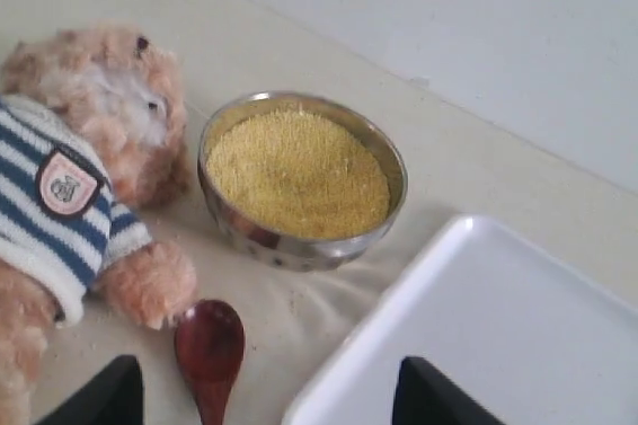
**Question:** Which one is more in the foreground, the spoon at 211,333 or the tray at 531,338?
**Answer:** the spoon

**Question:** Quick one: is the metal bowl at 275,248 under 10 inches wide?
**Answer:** yes

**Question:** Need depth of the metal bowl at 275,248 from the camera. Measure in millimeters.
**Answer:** 329 millimeters

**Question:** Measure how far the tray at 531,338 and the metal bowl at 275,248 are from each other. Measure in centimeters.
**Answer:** 19 centimeters

